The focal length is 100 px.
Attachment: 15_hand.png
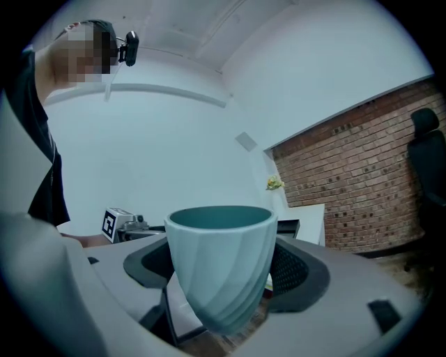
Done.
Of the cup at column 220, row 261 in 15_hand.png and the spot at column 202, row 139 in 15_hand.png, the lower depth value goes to the cup at column 220, row 261 in 15_hand.png.
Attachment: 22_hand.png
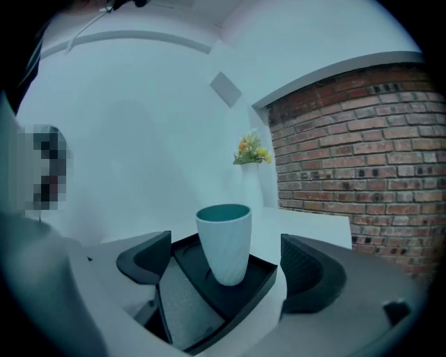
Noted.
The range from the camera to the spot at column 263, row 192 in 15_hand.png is 1101 millimeters.
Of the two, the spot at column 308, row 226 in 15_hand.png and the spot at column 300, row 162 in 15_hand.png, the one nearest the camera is the spot at column 308, row 226 in 15_hand.png.
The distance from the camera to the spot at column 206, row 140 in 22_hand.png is 597 millimeters.
